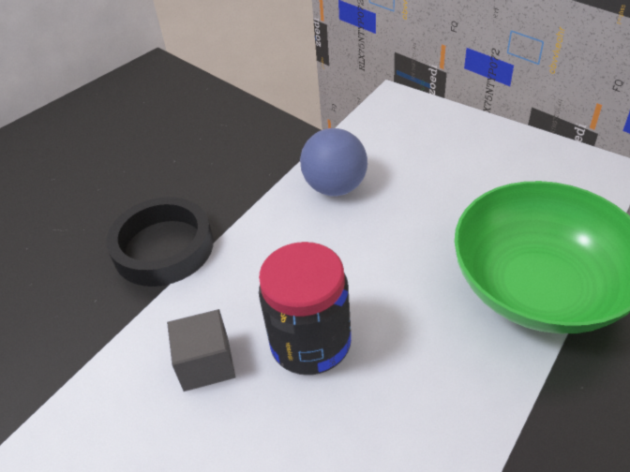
[request] How far back from the lens is the cube at (200, 350) (centimetres)?
[reply] about 49.9 cm
[request] Is it the jar at (306, 307) or the bowl at (553, 257) that's farther from the camera?
[reply] the bowl
[request] Tell me how far into the scene the spot at (62, 330) sits, measured from the camera. Answer in centimetres.
[reply] about 57.7 cm
[request] please estimate depth for the spot at (153, 279)
Answer in centimetres.
[reply] about 59.7 cm
